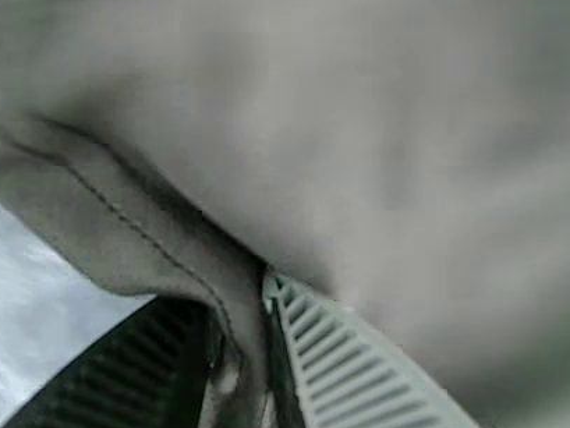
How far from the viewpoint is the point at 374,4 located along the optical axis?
12.2cm

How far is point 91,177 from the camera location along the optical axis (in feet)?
0.381

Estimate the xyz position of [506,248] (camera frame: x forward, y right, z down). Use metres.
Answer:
(0.139, 0.047, 0.007)

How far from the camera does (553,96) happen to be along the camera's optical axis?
0.437 ft

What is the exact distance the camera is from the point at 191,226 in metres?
0.121

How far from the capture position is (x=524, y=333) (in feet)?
0.476

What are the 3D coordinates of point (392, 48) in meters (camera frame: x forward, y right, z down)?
(0.124, 0.021, -0.033)

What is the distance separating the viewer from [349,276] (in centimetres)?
13.3

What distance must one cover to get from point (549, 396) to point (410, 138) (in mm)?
73

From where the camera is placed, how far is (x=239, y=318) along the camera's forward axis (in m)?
0.113

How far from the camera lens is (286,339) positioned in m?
0.100

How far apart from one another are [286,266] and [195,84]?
0.131 ft

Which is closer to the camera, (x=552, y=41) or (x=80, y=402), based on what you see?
(x=80, y=402)

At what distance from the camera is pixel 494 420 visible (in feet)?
0.520

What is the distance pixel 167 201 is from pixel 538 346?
0.293 feet

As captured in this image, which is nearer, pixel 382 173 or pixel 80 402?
pixel 80 402

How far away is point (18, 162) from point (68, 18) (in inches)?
1.09

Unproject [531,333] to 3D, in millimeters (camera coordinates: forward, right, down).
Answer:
(145, 55, 26)

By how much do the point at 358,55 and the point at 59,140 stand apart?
0.059 m

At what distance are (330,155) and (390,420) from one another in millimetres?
59

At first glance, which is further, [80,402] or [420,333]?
[420,333]
